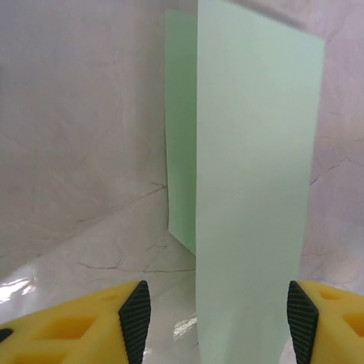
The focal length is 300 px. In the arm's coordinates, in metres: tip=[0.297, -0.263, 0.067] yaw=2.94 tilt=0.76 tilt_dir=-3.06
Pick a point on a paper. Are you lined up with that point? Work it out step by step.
Paper: at (254, 190)
Where the gripper would land, going straight down: (137, 242)
Gap right in the picture ≈ 0.067 m
Gap up in the picture ≈ 0.012 m
Picture right, in the arm's axes = (cos(yaw), sin(yaw)) = (cos(2.94), sin(2.94)) = (-0.980, 0.200)
Picture up, in the arm's axes = (-sin(yaw), cos(yaw)) = (-0.200, -0.980)
Move = gap right × picture right + gap up × picture up = 0.067 × (-0.980, 0.200) + 0.012 × (-0.200, -0.980) = (-0.068, 0.002) m
Goal = tip + move = (0.297, -0.263) + (-0.068, 0.002) = (0.229, -0.261) m
Distance to move = √((-0.068)² + 0.002²) = 0.068 m
Lined up (within 0.02 m)? 0.068 ≥ 0.02, so no
